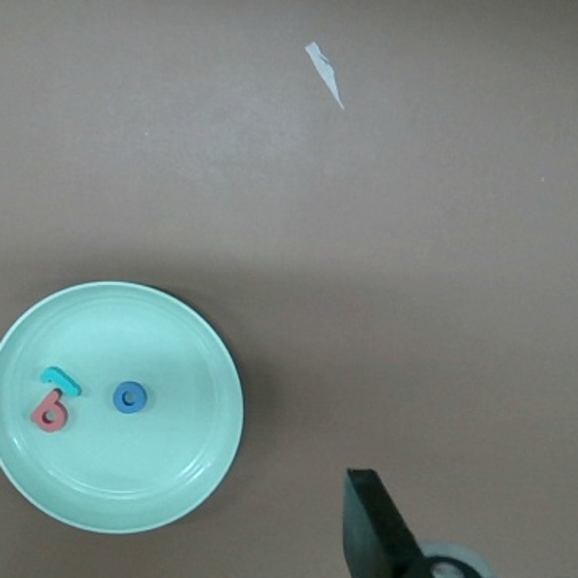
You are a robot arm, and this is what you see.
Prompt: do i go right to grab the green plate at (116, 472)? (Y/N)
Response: N

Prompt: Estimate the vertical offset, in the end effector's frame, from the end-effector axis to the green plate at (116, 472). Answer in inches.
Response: down by 6 in

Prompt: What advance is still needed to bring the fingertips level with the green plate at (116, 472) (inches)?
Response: 13 in

